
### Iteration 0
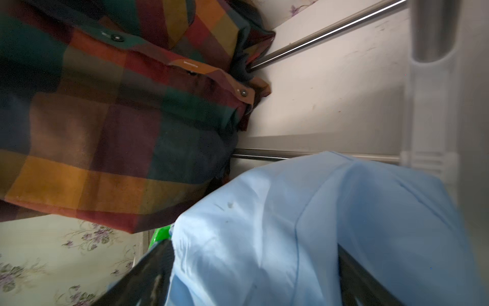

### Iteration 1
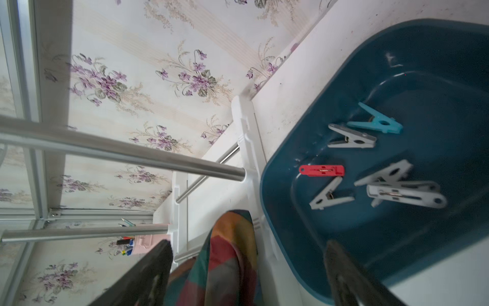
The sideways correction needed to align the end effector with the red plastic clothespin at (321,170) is 102 millimeters right.
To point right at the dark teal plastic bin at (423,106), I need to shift 185 millimeters right and 47 millimeters up.
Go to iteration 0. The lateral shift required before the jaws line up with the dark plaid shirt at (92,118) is 152 millimeters left.
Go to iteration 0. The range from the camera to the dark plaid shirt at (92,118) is 167 millimeters.
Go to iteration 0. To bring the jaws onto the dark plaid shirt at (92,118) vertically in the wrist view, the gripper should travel 40 millimeters up.
